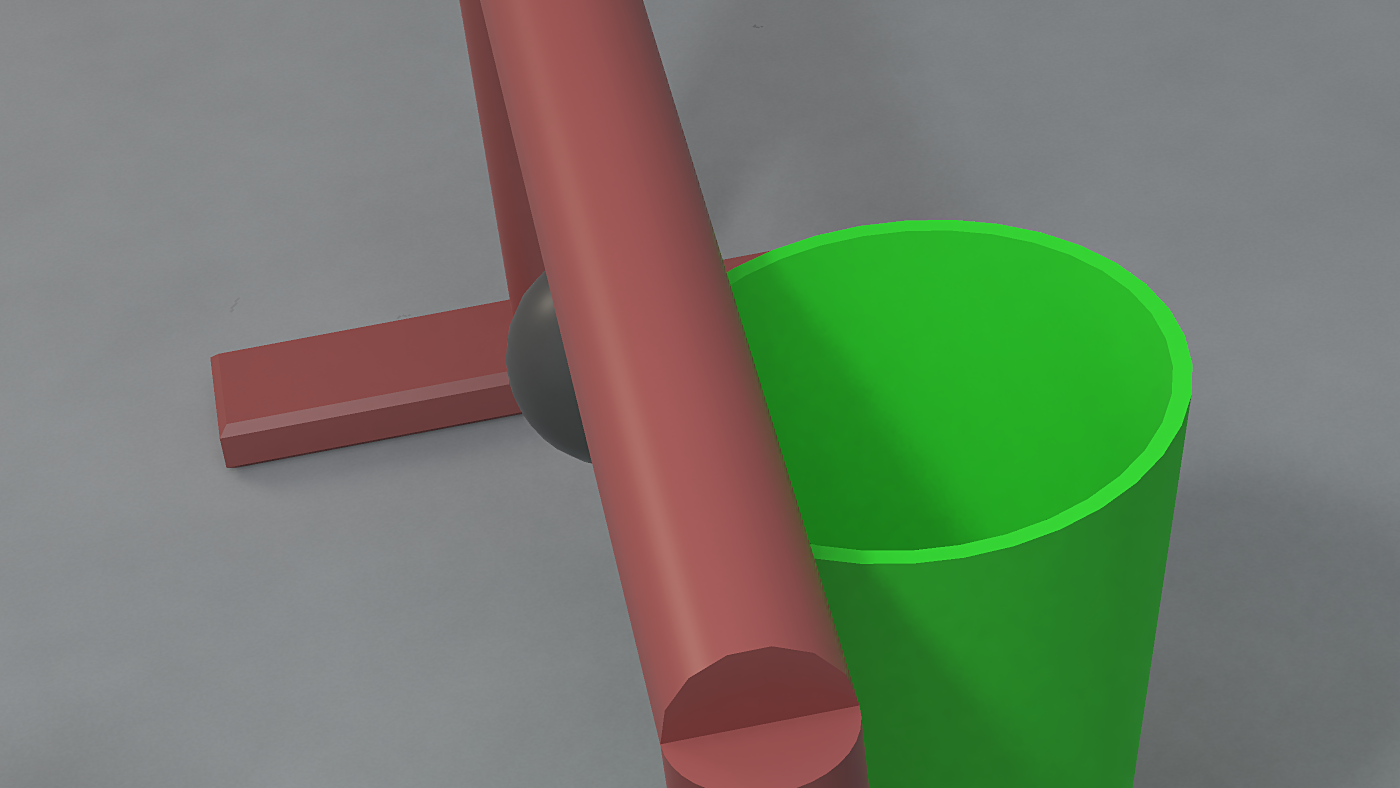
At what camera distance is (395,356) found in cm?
85.1

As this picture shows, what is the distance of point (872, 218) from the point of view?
0.894 metres

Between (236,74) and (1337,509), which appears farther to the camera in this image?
(236,74)

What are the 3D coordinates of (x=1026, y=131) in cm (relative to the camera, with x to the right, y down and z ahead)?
(7.6, -6.1, 91.5)

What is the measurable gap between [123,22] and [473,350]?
197 millimetres

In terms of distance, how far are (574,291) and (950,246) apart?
0.256 feet

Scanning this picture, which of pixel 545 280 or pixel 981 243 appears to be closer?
pixel 981 243

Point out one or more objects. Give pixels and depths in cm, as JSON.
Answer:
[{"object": "cup", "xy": [969, 443], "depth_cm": 65.7}]

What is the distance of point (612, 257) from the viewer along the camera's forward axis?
0.588 metres

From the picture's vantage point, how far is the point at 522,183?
816mm

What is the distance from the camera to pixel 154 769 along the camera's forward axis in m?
0.771

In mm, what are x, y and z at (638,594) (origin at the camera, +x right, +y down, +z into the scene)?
(-8, 27, 536)

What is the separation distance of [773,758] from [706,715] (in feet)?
0.035

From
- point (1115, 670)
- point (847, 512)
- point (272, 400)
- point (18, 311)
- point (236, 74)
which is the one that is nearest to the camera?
point (1115, 670)

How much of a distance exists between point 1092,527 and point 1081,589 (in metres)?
0.013

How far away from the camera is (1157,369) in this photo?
24.21 inches

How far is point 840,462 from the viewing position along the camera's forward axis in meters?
0.658

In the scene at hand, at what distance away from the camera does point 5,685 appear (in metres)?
0.796
